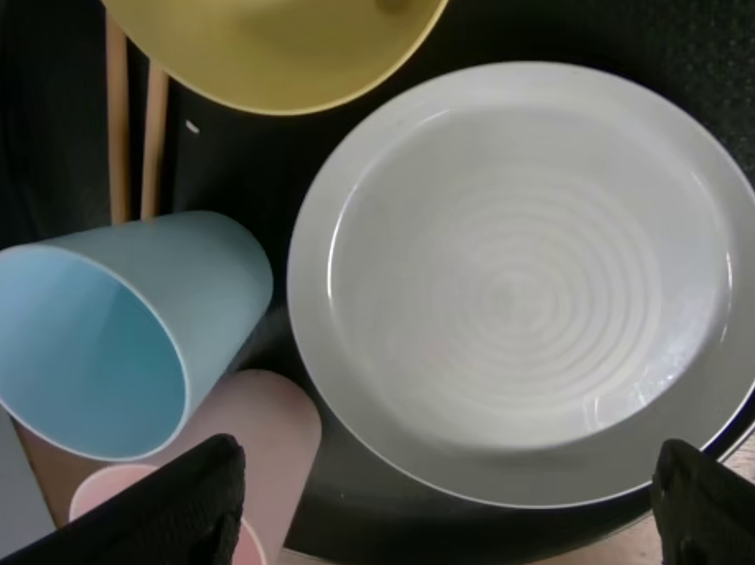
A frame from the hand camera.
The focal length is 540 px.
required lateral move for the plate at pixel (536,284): right
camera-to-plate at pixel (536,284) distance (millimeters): 221
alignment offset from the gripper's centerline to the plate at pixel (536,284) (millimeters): 37 to the right / 26 down
